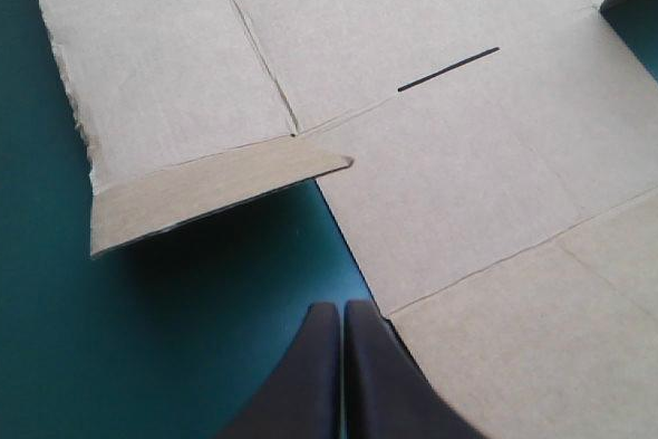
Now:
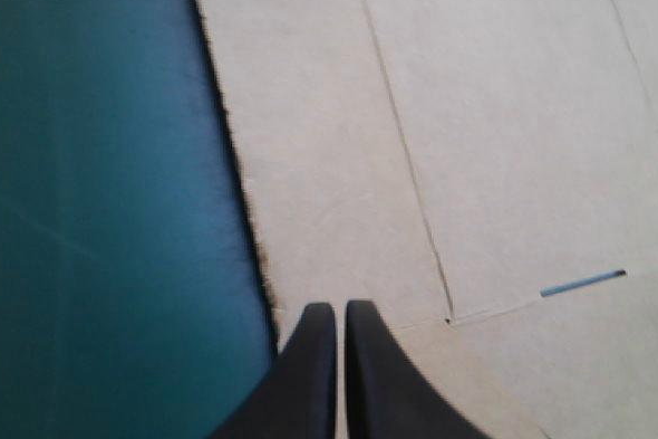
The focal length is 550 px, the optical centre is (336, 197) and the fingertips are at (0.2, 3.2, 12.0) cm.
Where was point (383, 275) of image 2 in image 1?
[210, 104]
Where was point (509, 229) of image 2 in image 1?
[355, 44]
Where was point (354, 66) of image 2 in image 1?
out of view
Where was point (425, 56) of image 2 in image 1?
out of view
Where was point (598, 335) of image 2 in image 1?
[476, 113]
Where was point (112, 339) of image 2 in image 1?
out of view
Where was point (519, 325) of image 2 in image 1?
[375, 122]
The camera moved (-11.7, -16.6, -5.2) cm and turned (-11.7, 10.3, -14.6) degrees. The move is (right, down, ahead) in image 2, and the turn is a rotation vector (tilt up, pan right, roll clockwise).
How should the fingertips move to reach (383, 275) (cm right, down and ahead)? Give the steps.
Match in image 1: (210, 104)
Lens distortion: small
Corrected for the turn = (210, 104) rotated by (11.7, -10.3, 14.6) degrees = (136, -73)
Shift in y = -73 − 275 = -348 px
Pixels from centre = -73 − 197 = -270 px
Depth = (focal length × move down − pixels from centre × move ahead) / shift = (550 × (-16.6) − (-270) × (-5.2)) / (-348) = (-9130 − 1404) / (-348) = -10534 / (-348) = 30.3 cm
Right of the camera = (x − centre x) × depth / focal length = (383 − 336) × 30.3 / 550 = 2.6 cm
Down from the camera = (y − centre y) × depth / focal length = (275 − 197) × 30.3 / 550 = 4.3 cm
From the fingertips = (right, down, depth) − fingertips = (2.6, 4.3, 30.3) − (0.2, 3.2, 12.0) = (2.4, 1.1, 18.3) cm
Would the fingertips close on that exact spot? no
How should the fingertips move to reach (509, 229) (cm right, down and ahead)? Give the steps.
Match in image 1: (355, 44)
Lens distortion: small
Corrected for the turn = (355, 44) rotated by (11.7, -10.3, 14.6) degrees = (310, -88)
Shift in y = -88 − 229 = -317 px
Pixels from centre = -88 − 197 = -285 px
Depth = (focal length × move down − pixels from centre × move ahead) / shift = (550 × (-16.6) − (-285) × (-5.2)) / (-317) = (-9130 − 1482) / (-317) = -10612 / (-317) = 33.5 cm
Right of the camera = (x − centre x) × depth / focal length = (509 − 336) × 33.5 / 550 = 10.5 cm
Down from the camera = (y − centre y) × depth / focal length = (229 − 197) × 33.5 / 550 = 1.9 cm
From the fingertips = (right, down, depth) − fingertips = (10.5, 1.9, 33.5) − (0.2, 3.2, 12.0) = (10.3, -1.3, 21.5) cm
Would the fingertips close on that exact spot? no
